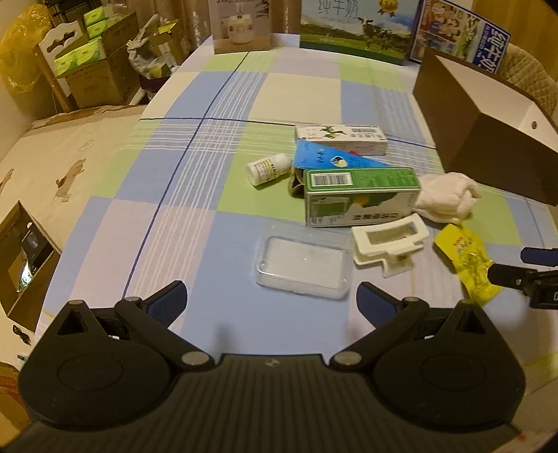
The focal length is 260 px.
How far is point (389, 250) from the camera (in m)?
0.227
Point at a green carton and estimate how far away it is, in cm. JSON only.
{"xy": [359, 194], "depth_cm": 23.0}
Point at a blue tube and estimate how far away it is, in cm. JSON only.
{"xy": [332, 158], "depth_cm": 28.2}
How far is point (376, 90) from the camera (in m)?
0.443
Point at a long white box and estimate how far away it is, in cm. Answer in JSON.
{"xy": [341, 137], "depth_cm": 32.2}
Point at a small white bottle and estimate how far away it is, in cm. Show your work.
Position in the image: (268, 168)
Edge pixels: (265, 156), (274, 179)
Apparent span = √((274 − 265)² + (179 − 156)²) = 25 px
True span ≈ 2.8 cm
Depth = focal length × true span / apparent span = 260 × 2.8 / 25 = 29.1 cm
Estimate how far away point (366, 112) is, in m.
0.398
